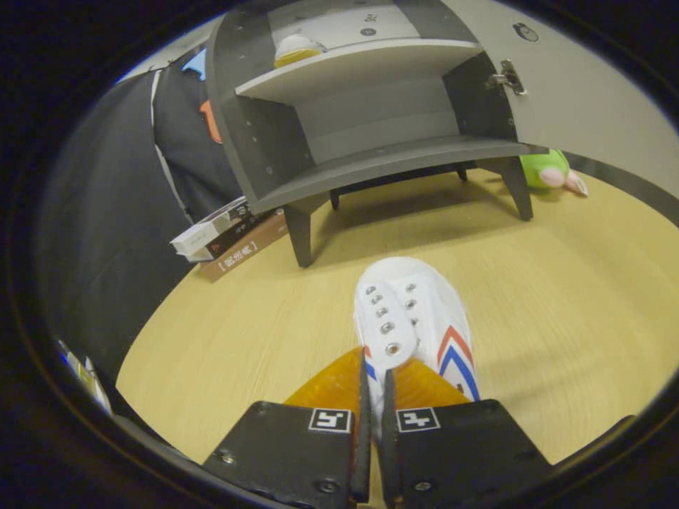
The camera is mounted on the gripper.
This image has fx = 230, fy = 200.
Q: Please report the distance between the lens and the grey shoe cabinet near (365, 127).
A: Its depth is about 16.2 inches.
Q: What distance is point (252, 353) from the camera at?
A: Its depth is about 8.3 inches.
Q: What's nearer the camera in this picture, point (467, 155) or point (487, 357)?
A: Point (487, 357) sits closer.
